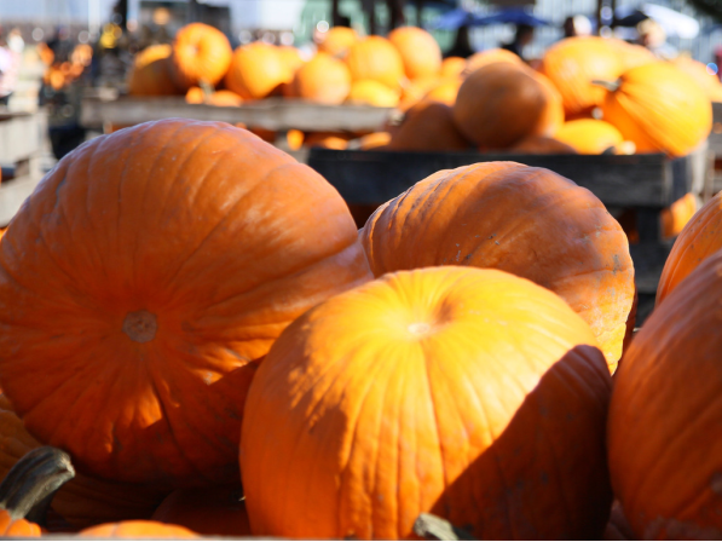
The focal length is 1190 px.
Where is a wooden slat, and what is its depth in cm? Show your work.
Pixel: (238, 113)
Opposite edges: (81, 110), (393, 113)
Apparent size = √((393 − 81)² + (113 − 110)²) = 312 px
Actual size ≈ 115.1 cm
Depth = focal length × actual size / apparent size = 1190 × 115.1 / 312 = 439.0 cm
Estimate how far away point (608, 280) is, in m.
2.204
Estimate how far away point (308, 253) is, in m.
2.028
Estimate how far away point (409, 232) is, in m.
2.210
